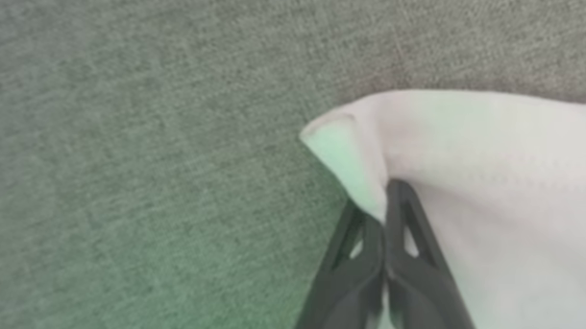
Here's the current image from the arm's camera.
Camera distance of the spot at [101, 68] (inches)? Just the number.
=> 4.3
The spot at [498, 189] is how far from the camera (inches)? Just the number.
=> 3.8
Range to the spot at [523, 244] (inches)? Just the number.
=> 3.8
the depth at the spot at [33, 212] (inches)? Just the number.
=> 4.6
For this image, determine the depth of the spot at [284, 98]. (Unit: inches) Just the number.
=> 4.1
